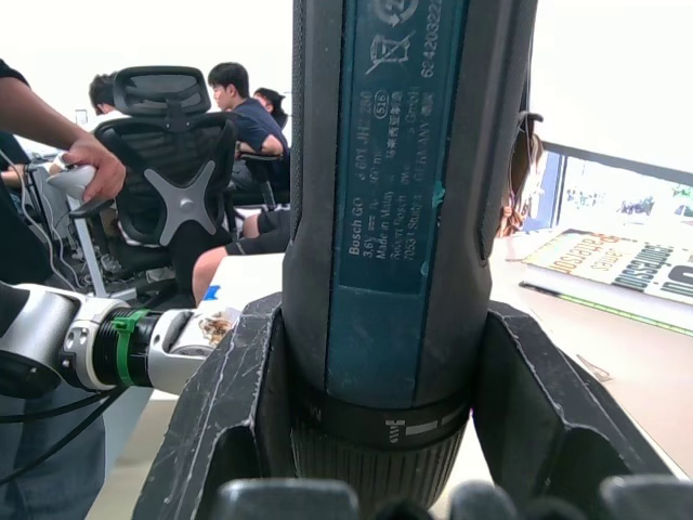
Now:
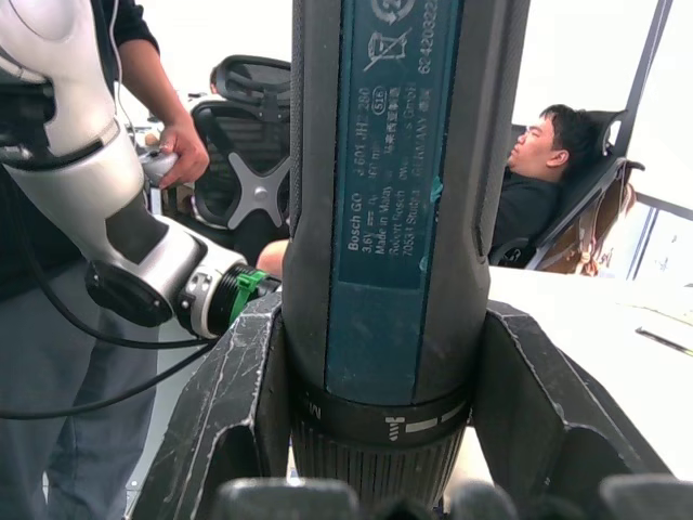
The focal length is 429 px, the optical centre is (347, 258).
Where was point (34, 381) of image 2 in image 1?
out of view
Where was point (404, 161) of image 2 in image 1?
moved
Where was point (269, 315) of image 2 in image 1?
on the gripper
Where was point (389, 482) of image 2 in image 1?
on the gripper
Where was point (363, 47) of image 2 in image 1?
moved
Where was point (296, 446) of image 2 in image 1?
on the gripper
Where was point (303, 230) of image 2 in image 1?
on the gripper
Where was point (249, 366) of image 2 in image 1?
on the gripper
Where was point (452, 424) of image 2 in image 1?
on the gripper
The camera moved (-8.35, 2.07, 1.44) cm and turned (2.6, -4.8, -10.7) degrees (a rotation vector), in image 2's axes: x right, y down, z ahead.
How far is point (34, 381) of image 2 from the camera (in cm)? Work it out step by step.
Same point in image 1: out of view, so can't triangulate
Depth by eye ≈ 52.5 cm
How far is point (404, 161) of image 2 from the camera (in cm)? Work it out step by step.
Same point in image 1: it moved, so can't triangulate
Depth by eye ≈ 6.0 cm
